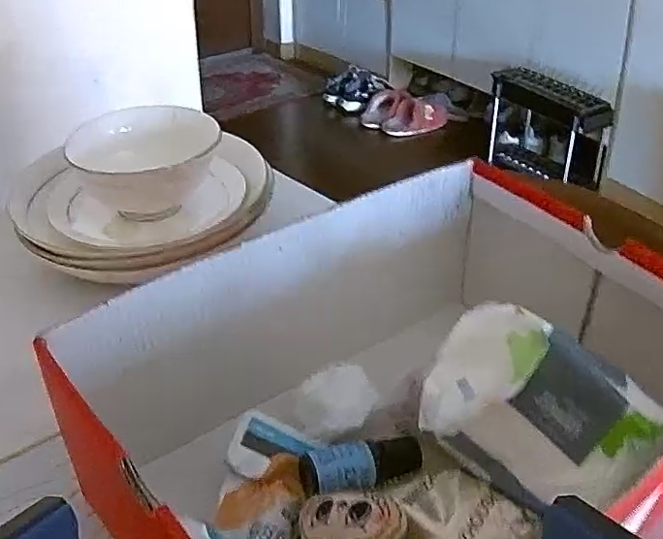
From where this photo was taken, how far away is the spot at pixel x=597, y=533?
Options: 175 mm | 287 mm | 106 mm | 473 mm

106 mm

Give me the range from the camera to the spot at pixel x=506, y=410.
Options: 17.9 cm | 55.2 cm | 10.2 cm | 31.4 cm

31.4 cm

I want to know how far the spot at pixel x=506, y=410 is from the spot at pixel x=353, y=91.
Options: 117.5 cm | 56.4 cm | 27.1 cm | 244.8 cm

244.8 cm

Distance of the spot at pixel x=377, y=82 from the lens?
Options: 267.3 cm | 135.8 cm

267.3 cm

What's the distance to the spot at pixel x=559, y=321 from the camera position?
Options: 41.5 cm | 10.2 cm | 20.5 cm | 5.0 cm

41.5 cm

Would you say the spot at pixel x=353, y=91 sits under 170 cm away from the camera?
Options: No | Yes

No

